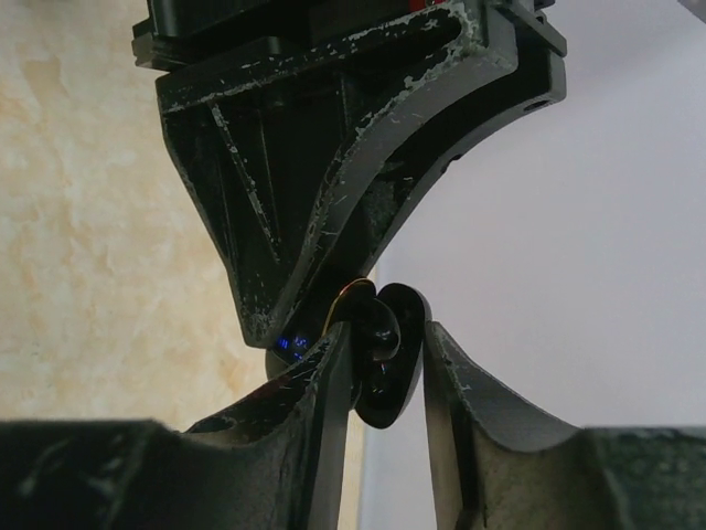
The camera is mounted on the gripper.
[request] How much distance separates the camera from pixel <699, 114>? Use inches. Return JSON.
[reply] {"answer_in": 21.0}
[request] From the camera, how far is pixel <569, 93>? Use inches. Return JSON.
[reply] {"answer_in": 24.7}
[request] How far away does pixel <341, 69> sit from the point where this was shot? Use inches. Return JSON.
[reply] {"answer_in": 4.4}
